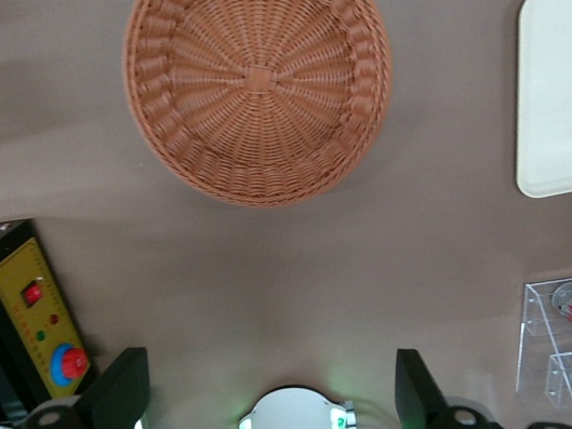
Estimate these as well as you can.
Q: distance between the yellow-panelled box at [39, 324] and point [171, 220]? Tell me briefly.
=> The segment joining the yellow-panelled box at [39, 324] and point [171, 220] has a length of 22.0 cm.
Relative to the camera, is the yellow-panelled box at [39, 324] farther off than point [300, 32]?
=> yes
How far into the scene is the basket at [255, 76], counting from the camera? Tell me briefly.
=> The z-distance from the camera to the basket at [255, 76] is 50.2 cm.
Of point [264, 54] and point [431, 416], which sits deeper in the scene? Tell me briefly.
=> Comparing point [431, 416] and point [264, 54], the more distant object is point [264, 54].
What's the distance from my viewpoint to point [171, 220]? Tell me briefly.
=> Relative to the camera, point [171, 220] sits at a depth of 59.4 cm.
